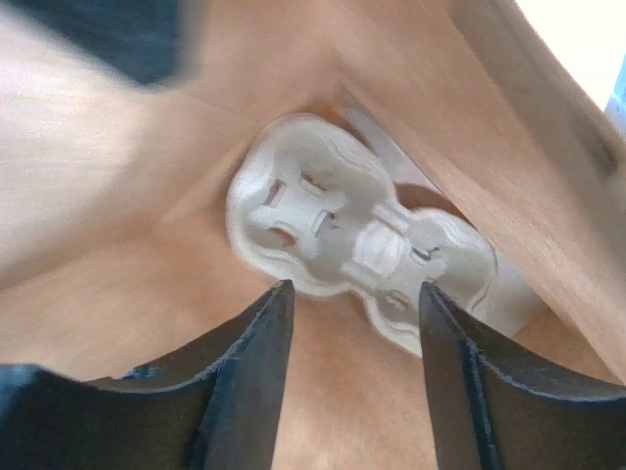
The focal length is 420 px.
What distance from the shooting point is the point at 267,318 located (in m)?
0.107

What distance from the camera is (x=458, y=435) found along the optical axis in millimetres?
85

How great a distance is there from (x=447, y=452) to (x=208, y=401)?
0.062 metres

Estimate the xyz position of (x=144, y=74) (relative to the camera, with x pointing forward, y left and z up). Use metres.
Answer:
(0.090, 0.034, 0.032)

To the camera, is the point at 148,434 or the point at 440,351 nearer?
the point at 148,434

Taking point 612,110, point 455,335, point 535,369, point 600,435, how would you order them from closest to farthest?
point 600,435, point 535,369, point 455,335, point 612,110

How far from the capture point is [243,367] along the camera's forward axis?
0.084 m

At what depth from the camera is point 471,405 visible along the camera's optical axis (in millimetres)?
75

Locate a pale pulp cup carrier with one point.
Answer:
(328, 211)

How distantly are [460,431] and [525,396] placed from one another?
0.036 m

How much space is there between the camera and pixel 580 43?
1.045 feet

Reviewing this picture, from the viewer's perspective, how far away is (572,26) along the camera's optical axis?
0.318 meters

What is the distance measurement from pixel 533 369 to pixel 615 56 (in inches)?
14.05

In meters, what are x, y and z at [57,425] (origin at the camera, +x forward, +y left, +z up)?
(0.039, 0.022, -0.017)

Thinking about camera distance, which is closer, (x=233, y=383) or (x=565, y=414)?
(x=565, y=414)

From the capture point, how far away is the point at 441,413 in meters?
0.102

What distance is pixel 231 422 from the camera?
0.249ft
